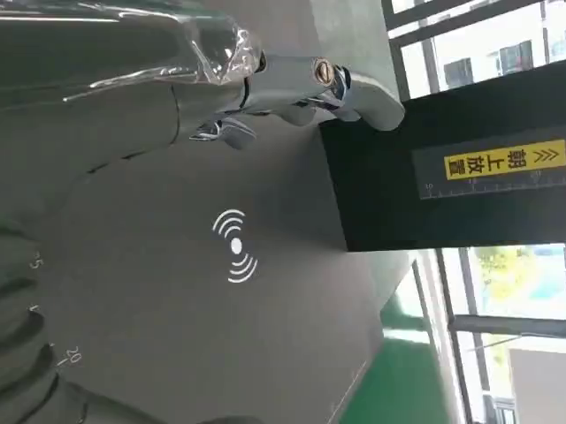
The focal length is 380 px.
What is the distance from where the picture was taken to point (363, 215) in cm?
41.8

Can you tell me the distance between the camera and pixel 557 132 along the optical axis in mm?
287

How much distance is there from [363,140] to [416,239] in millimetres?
117

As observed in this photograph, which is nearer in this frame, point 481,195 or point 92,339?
point 92,339

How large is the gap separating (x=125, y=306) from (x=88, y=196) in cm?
5.9

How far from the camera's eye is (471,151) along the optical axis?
1.068 ft

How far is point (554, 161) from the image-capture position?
294 mm

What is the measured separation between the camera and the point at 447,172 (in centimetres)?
34.3

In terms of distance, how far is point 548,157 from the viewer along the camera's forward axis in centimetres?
29.5

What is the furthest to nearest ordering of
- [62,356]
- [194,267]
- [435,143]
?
[435,143], [194,267], [62,356]

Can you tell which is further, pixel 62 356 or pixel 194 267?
pixel 194 267

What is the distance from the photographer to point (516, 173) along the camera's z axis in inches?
12.24

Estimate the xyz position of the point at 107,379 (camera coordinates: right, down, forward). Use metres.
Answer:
(-0.085, 0.081, 0.188)

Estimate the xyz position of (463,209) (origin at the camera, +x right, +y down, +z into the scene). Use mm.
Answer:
(171, -2, 346)

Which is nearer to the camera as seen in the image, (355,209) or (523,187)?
(523,187)

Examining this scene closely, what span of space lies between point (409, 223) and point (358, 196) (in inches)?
2.48

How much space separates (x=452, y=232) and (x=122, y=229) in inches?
11.57

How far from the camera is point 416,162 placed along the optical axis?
35.6 centimetres

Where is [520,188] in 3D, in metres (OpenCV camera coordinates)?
(0.206, -0.020, 0.313)

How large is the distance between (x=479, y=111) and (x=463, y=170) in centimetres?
5.2

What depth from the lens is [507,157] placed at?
1.022 ft

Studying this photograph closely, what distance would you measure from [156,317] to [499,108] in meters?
0.305

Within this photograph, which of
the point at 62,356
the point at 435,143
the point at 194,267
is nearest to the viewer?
the point at 62,356
